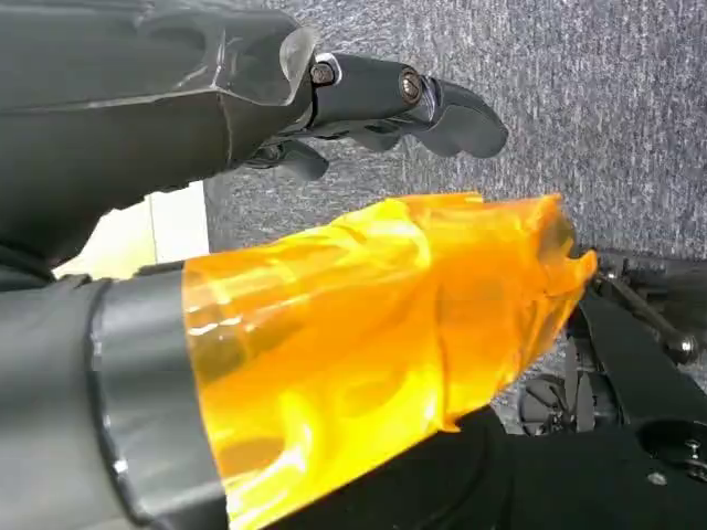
(1) Is pixel (666, 117) at less than 0.3 m from the camera? (Y/N)
Solution: N
(2) Hey, which is nearer the camera, pixel (540, 88) or pixel (632, 347)? Tell me briefly.
Solution: From the camera's viewpoint, the closer of pixel (540, 88) and pixel (632, 347) is pixel (632, 347).
(3) Which is closer to the camera if you compare pixel (194, 242) and pixel (635, 358)? Tell me briefly.
Solution: For pixel (194, 242) versus pixel (635, 358), closer to the camera is pixel (635, 358).
(4) how far away is pixel (529, 125) from the camera in this shot
No need to be exact. Tell me briefly.
Solution: The z-distance from the camera to pixel (529, 125) is 0.57 m.
(5) Camera-to-pixel (654, 190) range? No need to be exact. Tell me briefly.
Solution: Pixel (654, 190) sits 0.49 m from the camera.
